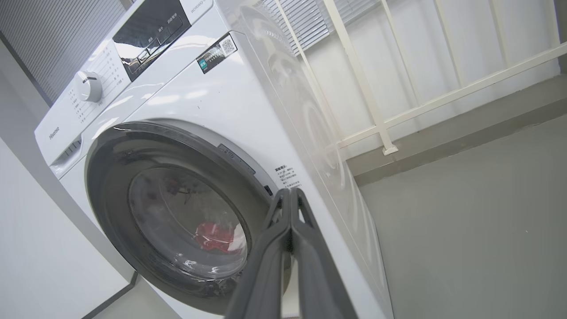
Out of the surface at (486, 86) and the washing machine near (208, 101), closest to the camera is the washing machine near (208, 101).
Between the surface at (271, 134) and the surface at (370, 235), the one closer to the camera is the surface at (271, 134).
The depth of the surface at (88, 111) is 39.0 centimeters.
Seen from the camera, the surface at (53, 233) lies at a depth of 118.5 centimeters.
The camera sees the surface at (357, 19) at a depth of 91.9 centimeters.
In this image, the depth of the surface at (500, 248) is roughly 52.1 centimeters.
